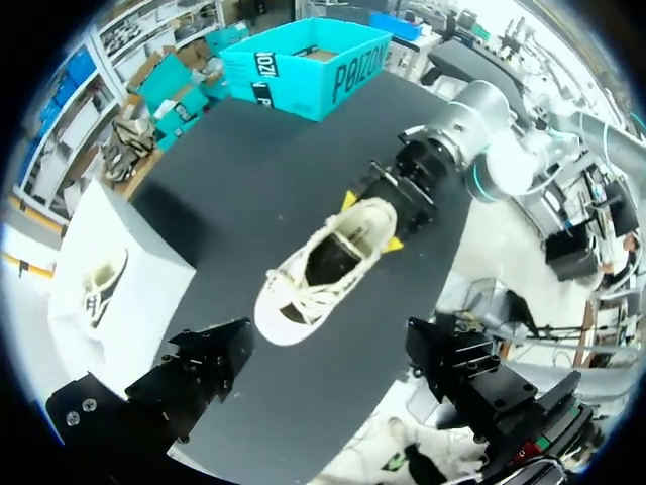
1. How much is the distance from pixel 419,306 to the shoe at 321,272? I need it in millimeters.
190 mm.
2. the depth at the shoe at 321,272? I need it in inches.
10.3 in.
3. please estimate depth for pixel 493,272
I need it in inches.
45.6 in.
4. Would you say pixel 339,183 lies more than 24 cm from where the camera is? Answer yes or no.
Yes.
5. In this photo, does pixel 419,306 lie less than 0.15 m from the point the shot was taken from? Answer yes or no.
No.
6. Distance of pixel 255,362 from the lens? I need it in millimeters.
287 mm.
